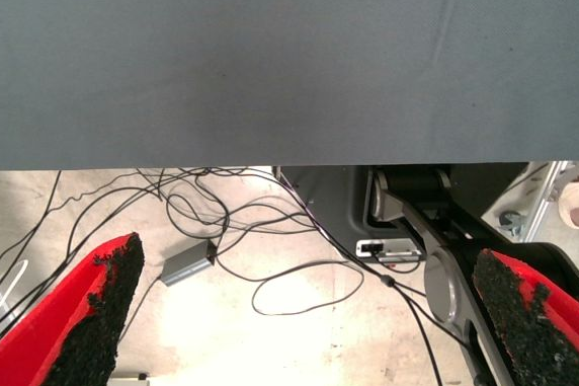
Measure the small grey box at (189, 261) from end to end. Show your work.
Actual size: about 21.4 cm
Edges: (161, 276), (215, 249)
Apparent size = sqrt((215 - 161)^2 + (276 - 249)^2) = 60 px
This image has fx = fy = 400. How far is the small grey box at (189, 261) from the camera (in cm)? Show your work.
Depth = focal length * actual size / apparent size = 400 * 21.4 / 60 = 142.7 cm
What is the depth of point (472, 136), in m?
0.26
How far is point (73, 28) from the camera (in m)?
0.22
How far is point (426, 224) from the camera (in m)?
0.70
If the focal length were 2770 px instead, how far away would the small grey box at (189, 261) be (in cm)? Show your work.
Depth = focal length * actual size / apparent size = 2770 * 21.4 / 60 = 988.0 cm
